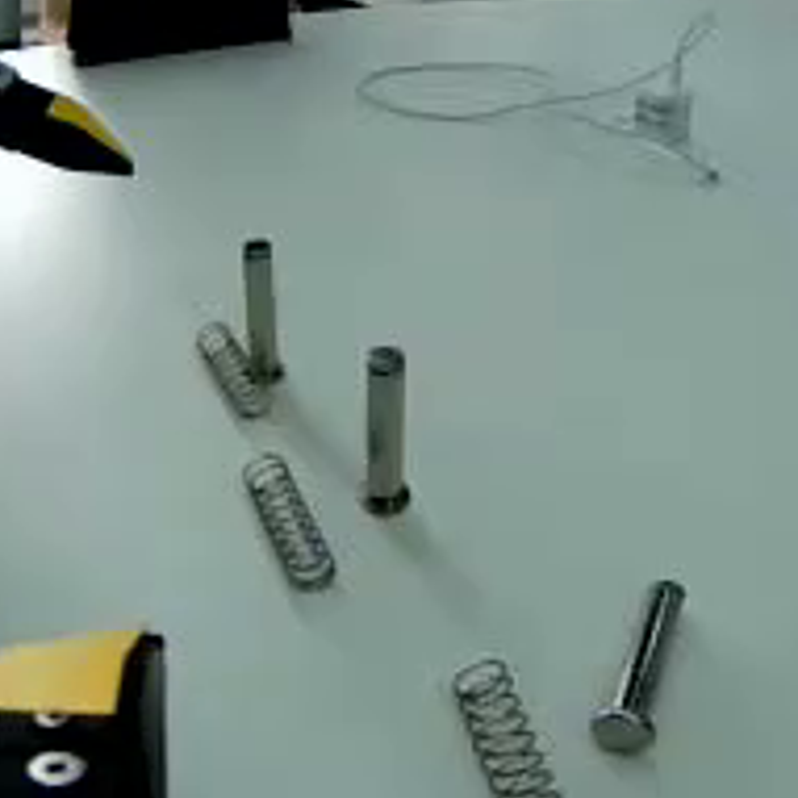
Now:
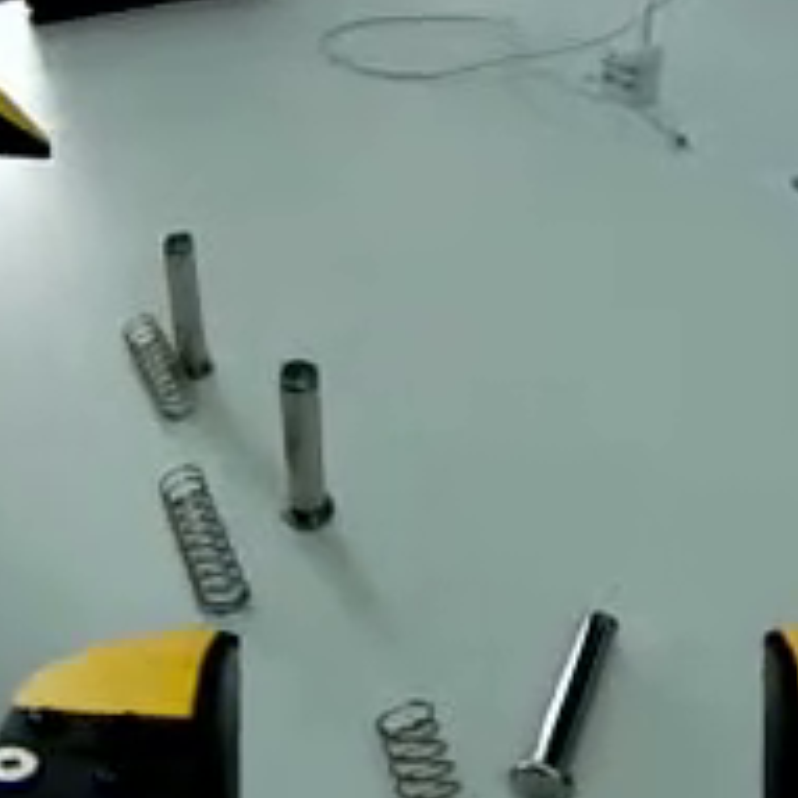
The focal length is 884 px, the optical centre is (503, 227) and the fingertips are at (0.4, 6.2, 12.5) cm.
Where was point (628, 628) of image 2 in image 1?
[690, 597]
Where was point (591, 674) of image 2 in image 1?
[662, 636]
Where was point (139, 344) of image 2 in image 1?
[212, 351]
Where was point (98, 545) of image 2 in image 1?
[180, 530]
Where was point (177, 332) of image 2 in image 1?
[250, 338]
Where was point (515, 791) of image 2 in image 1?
[595, 740]
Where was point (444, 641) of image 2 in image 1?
[518, 612]
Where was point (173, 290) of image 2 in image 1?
[250, 296]
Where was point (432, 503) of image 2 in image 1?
[498, 495]
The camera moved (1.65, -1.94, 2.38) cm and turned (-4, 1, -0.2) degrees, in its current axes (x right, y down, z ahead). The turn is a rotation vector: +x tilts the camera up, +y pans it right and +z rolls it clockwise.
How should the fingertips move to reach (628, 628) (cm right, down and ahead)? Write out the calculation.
In image 1: (690, 597)
Lens distortion: significant, but it mostly cancels in the depth
With the camera's turn undone = (690, 597) rotated by (4, -1, 0.2) degrees = (668, 526)
Disparity in y = 526 - 628 = -102 px
Pixels from centre = 526 - 227 = 299 px
Depth = (focal length · move down - pixels from centre · move ahead) / disparity = (884 · (-1.94) - 299 · 2.38) / (-102) = (-1714.96 - 711.62) / (-102) = -2426.58 / (-102) = 23.8 cm
Right of the camera ≈ 3.6 cm
Down from the camera ≈ 11.7 cm
From the fingertips = (right, down, depth) - fingertips = (3.6, 11.7, 23.8) - (0.4, 6.2, 12.5) = (3.2, 5.5, 11.3) cm
If I closed now, would that point be between the fingertips? no
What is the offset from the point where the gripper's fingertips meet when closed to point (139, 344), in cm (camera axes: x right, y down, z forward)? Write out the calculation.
In image 1: (212, 351)
Lens distortion: too large to triangulate
Estimated depth ≈ 31.8 cm
Right of the camera ≈ -14.0 cm
Down from the camera ≈ 4.5 cm
From the fingertips = (right, down, depth) - fingertips = (-14.0, 4.5, 31.8) - (0.4, 6.2, 12.5) = (-14.4, -1.7, 19.3) cm
If I closed now, would that point be between the fingertips? no
